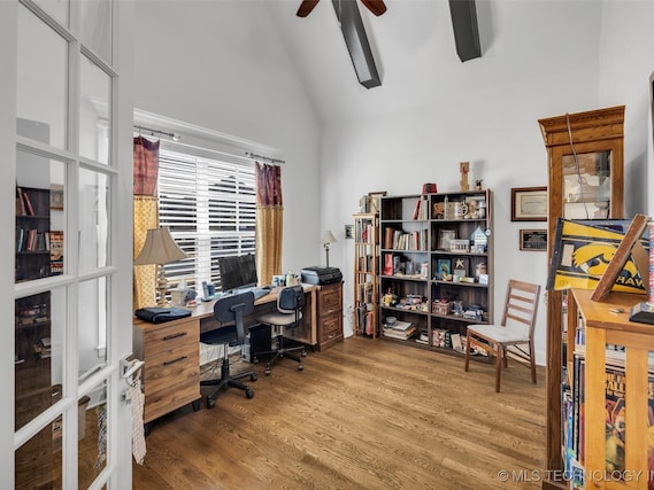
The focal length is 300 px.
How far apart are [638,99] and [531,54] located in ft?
5.74

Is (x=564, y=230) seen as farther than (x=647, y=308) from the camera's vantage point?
Yes

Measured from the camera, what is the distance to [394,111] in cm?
395

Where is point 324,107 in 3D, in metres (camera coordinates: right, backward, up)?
(-0.02, -4.40, 2.02)

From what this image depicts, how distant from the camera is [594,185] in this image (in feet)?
5.00

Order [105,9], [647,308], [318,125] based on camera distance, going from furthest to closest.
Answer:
[318,125], [105,9], [647,308]

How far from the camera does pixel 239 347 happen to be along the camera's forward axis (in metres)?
3.55

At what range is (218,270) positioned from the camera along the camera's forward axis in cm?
319

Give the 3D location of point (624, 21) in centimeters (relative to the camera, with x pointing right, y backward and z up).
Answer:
(188, -181, 141)

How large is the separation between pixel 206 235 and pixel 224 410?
176cm

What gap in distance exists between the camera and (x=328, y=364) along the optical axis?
3161 millimetres

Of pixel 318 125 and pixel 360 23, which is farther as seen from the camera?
pixel 318 125

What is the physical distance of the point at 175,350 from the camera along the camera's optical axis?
228 cm

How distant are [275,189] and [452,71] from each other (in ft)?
8.04

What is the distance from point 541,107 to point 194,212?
3761 millimetres

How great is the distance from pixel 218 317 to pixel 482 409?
219cm

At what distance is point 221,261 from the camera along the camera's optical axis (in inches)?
119

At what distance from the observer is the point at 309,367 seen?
3.09m

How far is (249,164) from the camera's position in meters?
3.73

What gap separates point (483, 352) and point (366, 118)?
3.31 meters

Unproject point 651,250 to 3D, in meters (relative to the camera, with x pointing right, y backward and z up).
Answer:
(0.81, -0.71, -0.01)

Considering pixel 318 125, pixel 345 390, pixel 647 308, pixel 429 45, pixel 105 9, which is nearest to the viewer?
pixel 647 308

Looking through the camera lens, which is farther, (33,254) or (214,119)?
(214,119)
